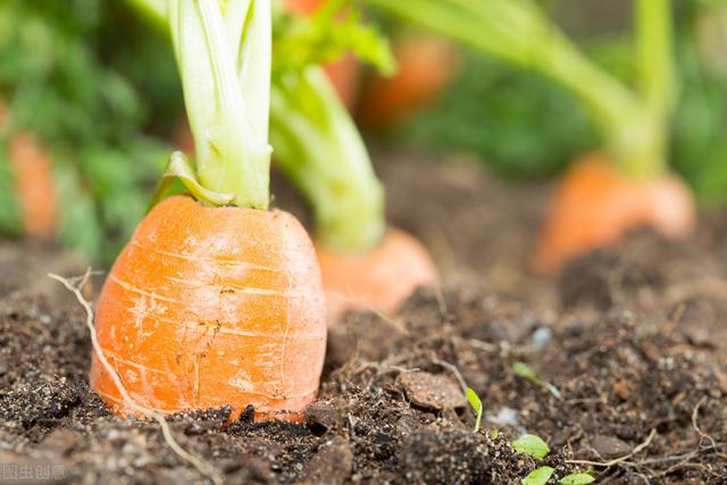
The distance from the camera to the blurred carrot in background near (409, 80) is 504 mm.
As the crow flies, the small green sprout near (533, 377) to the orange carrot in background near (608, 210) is 151 mm.
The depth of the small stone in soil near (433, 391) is 225 mm.
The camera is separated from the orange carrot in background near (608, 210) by 379 mm.
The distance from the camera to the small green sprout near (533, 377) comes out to 238 mm.
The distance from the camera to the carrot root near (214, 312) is 215 mm.
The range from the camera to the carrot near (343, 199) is 313 mm.
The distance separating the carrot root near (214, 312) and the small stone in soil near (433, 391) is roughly 41 mm.
